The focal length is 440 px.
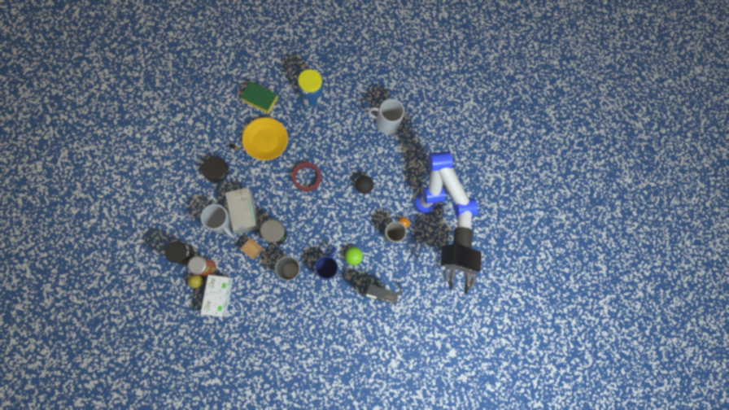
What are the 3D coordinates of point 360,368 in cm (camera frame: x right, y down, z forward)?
(-1.2, 52.7, 143.0)

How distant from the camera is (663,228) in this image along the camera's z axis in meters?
1.610

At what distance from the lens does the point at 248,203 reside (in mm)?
1430

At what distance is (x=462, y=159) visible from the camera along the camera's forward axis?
1598 millimetres

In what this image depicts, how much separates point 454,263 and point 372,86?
739mm

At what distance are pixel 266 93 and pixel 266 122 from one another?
0.337 feet

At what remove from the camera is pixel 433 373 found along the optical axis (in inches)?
56.91

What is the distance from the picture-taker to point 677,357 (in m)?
1.523

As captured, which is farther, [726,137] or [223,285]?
[726,137]

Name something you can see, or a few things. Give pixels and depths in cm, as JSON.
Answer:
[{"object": "ball", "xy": [364, 185], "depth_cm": 148.3}, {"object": "plate", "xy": [264, 138], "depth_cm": 154.7}, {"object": "mug", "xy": [216, 219], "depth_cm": 148.0}]

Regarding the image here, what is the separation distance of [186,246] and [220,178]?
0.254 meters

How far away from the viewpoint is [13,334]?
1.365 metres

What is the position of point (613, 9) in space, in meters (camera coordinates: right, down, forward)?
(0.991, -0.780, 1.773)

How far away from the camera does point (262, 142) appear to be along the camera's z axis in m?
1.544

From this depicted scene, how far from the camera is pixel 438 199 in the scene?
1.389 meters

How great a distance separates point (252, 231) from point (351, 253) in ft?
1.123

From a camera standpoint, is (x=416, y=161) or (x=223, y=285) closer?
(x=223, y=285)

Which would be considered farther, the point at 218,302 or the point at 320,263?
the point at 320,263
